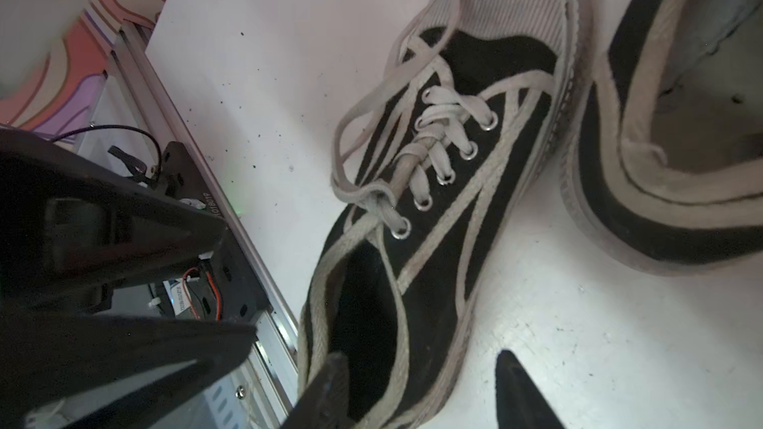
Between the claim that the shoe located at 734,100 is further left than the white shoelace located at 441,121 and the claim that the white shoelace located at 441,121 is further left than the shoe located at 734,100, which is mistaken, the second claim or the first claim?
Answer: the first claim
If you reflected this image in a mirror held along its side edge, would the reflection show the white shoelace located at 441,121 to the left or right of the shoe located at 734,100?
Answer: right
